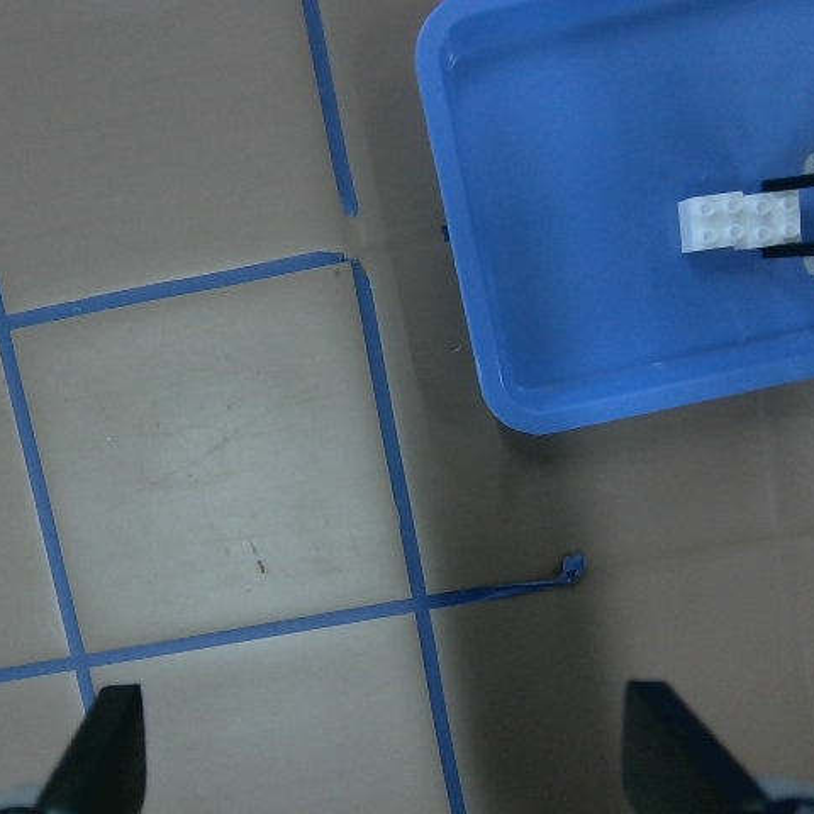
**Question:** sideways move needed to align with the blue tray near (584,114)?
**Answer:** 0.145m to the right

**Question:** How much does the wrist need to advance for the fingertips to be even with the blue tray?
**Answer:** about 0.355m

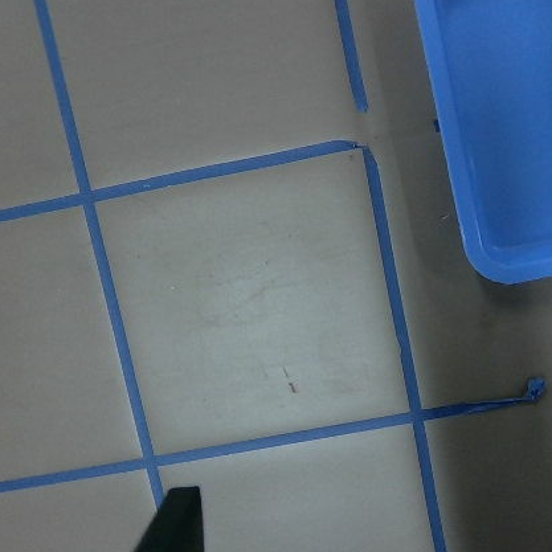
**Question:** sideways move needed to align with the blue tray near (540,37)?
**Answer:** 0.140m to the right

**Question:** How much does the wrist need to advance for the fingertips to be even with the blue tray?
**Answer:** about 0.352m

